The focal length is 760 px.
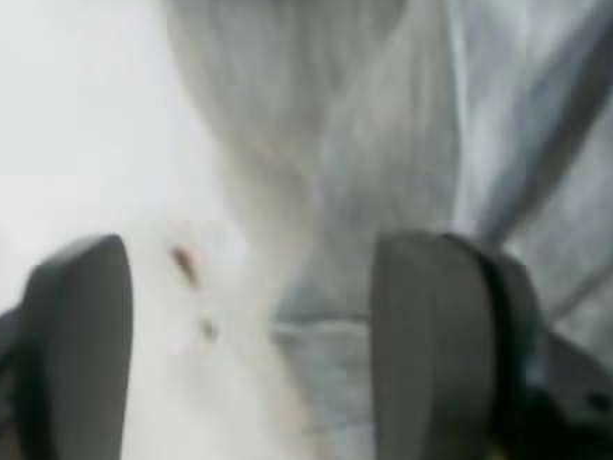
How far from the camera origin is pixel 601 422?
0.075 meters

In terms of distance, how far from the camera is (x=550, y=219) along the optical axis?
6.68 inches

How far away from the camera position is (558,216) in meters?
0.169

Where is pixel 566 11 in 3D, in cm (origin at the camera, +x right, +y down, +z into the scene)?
(5.5, -4.6, 17.2)

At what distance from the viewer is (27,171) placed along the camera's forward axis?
0.194m

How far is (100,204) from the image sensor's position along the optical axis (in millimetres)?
191

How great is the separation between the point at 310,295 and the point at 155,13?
0.081 meters

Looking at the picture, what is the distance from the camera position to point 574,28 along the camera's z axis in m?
0.172

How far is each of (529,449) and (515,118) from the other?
0.102 meters

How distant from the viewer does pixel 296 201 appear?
0.189m

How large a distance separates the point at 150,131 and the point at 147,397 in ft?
0.218

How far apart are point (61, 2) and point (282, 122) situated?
0.065m

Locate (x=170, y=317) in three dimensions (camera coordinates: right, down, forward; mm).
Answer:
(-34, 22, 186)

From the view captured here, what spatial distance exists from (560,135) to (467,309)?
0.098 metres

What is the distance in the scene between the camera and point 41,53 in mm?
198

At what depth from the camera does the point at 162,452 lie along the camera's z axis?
0.595 feet

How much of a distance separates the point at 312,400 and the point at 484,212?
59 mm

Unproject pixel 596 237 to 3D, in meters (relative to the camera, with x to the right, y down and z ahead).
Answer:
(0.062, 0.002, 0.168)
